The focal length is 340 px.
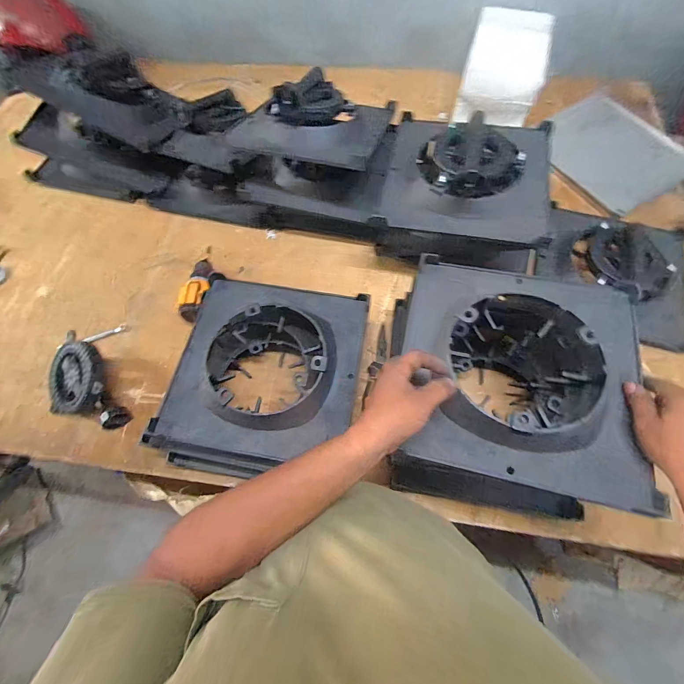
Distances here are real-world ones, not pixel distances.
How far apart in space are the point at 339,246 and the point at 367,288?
0.132m

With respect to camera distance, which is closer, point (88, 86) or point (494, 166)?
point (494, 166)

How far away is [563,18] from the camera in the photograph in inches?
35.17

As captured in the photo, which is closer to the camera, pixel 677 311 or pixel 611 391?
pixel 611 391

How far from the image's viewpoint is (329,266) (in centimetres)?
75.6

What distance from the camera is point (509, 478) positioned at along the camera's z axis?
395 mm

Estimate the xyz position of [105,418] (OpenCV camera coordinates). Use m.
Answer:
(-0.411, 0.133, 0.593)

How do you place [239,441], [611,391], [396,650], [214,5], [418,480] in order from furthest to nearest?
[214,5]
[418,480]
[239,441]
[611,391]
[396,650]

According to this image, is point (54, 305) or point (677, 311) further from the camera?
point (54, 305)

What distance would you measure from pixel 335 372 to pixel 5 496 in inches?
57.00

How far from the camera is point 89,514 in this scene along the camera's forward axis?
4.407 feet

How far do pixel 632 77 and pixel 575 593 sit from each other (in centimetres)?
157.1

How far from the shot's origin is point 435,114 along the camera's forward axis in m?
0.959

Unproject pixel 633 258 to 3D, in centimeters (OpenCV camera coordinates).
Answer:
(55.0, -15.8, 64.5)

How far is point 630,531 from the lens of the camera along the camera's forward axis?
56.1cm

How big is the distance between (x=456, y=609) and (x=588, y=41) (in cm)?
133.4

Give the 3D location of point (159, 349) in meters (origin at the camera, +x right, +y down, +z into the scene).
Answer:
(-0.375, 0.015, 0.700)

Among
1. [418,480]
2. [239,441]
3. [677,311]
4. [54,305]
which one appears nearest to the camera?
[239,441]

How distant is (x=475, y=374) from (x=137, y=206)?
0.876m

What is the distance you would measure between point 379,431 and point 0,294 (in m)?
0.894

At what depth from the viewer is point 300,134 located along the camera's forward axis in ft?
2.193

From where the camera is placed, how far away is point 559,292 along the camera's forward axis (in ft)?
1.605

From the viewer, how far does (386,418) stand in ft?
1.138
